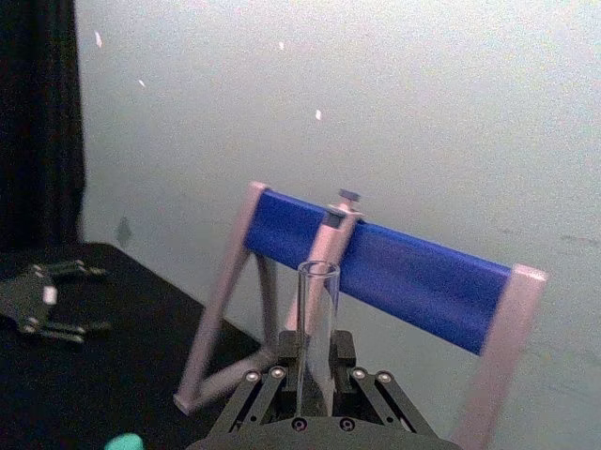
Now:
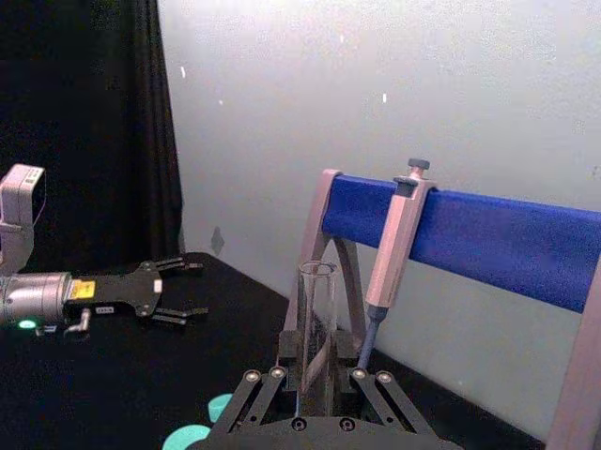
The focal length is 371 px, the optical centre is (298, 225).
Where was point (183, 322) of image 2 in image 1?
[80, 339]
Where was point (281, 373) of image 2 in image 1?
on the gripper
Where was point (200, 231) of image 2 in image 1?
[104, 219]
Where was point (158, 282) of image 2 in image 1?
[50, 290]
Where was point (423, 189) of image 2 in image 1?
[352, 221]
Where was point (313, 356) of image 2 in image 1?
moved
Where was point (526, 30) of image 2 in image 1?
[454, 78]
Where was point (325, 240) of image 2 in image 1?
[246, 254]
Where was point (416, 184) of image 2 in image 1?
[344, 216]
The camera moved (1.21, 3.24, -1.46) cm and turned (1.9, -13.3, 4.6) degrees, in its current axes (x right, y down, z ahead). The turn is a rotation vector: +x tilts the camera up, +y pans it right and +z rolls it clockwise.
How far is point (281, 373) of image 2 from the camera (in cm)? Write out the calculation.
In image 1: it moves with the camera, so can't triangulate
Estimated depth ≈ 13.6 cm
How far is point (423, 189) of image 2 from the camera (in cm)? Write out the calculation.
In image 1: (352, 221)
Lens distortion: small
With the camera's turn undone = (352, 221) rotated by (-1.9, 13.3, -4.6) degrees = (445, 225)
Shift in y = 225 - 189 = 36 px
Pixels from centre = 225 - 225 = 0 px
Depth = (focal length × move down - pixels from centre × move ahead) / shift = (371 × 3.24 - 0 × (-1.46)) / 36 = (1202.04 - 0) / 36 = 1202.04 / 36 = 33.4 cm
